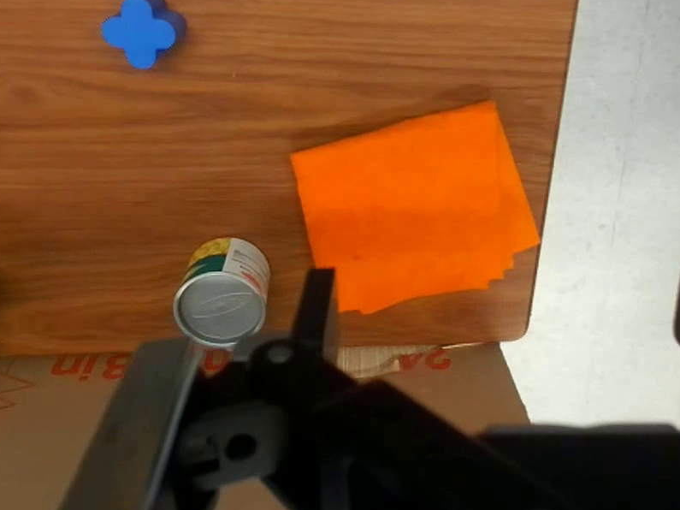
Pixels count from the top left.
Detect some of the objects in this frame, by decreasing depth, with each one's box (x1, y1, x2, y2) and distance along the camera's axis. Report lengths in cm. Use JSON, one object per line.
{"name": "orange cloth", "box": [292, 101, 539, 313], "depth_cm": 49.0}
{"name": "tin can", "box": [174, 238, 270, 348], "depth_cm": 46.3}

